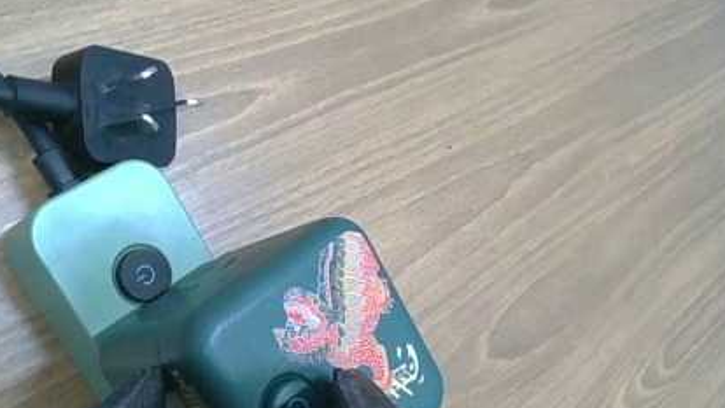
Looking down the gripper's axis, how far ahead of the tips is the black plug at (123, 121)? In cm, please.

About 8.8 cm

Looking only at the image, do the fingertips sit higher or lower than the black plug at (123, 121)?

Lower

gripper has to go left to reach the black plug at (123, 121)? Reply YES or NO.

YES

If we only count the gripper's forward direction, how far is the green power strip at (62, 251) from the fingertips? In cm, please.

About 4.6 cm

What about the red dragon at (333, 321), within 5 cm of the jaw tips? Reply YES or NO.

YES

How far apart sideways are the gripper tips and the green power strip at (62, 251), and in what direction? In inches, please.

2.0 in left

